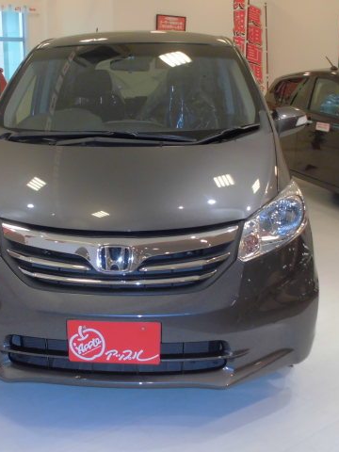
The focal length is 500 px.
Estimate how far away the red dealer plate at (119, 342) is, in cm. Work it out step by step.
Edges: (67, 341), (161, 343)
True size ~ 33.6 cm
Apparent size = sqrt((161 - 67)**2 + (343 - 341)**2) = 94 px
Depth = focal length * true size / apparent size = 500 * 33.6 / 94 = 178.7 cm
